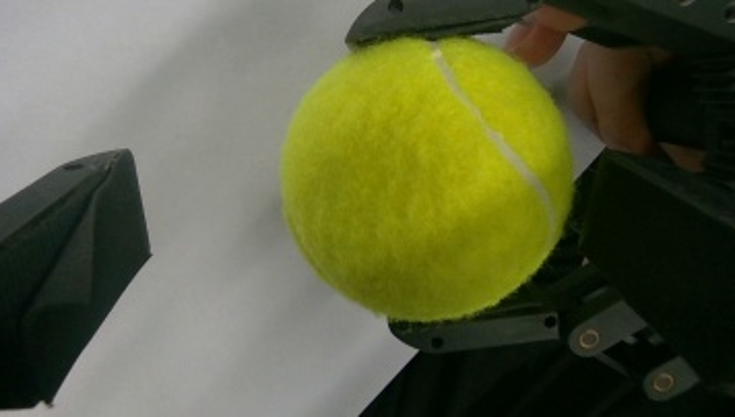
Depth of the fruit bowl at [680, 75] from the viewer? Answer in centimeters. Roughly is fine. Fruit bowl not visible
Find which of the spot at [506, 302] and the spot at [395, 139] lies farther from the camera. The spot at [506, 302]
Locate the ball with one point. [424, 172]
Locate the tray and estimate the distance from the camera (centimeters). Not in this picture
